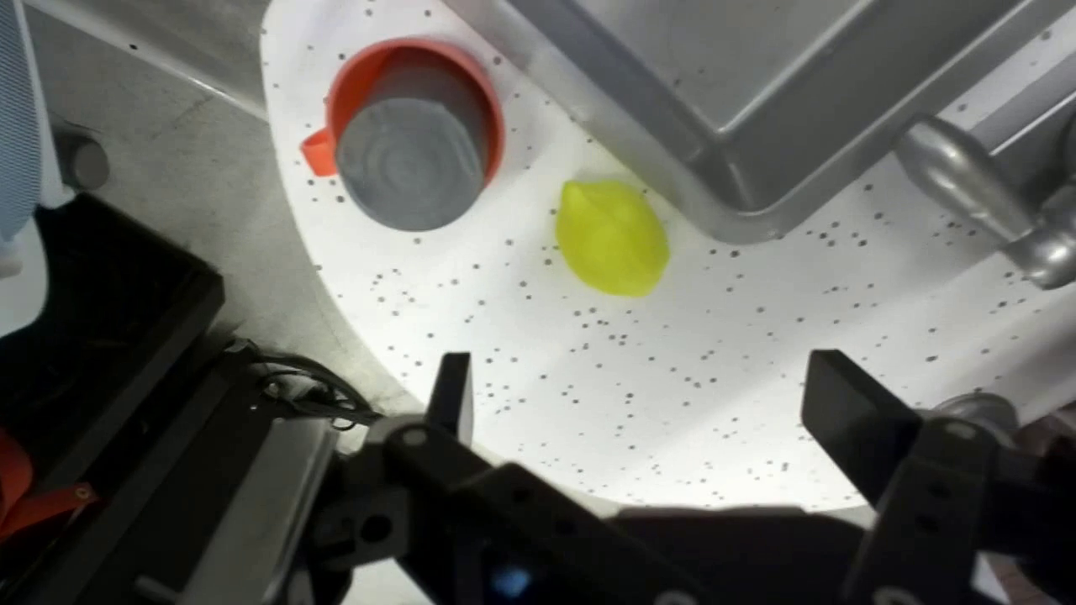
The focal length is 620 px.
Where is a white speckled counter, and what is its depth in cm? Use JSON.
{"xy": [638, 420], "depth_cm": 31.8}
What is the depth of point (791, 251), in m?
0.258
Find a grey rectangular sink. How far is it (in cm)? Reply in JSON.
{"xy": [605, 97], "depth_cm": 22.2}
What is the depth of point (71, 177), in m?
0.867
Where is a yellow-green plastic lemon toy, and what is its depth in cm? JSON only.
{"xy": [613, 239], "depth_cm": 22.4}
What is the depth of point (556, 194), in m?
0.251
